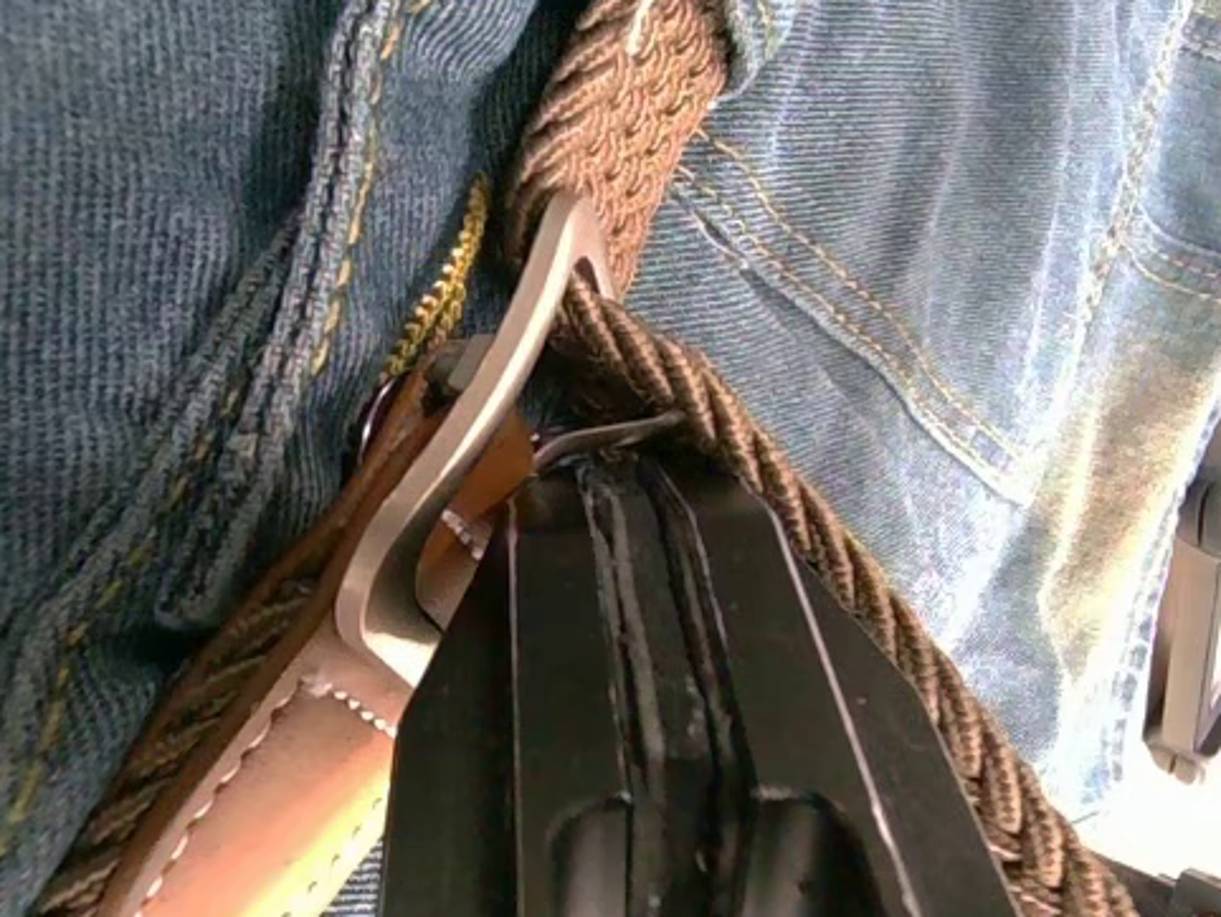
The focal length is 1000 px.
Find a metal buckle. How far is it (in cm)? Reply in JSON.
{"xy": [383, 621], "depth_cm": 8.3}
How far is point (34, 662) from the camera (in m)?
0.078
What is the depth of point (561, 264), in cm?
8.8
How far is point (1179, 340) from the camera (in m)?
0.276
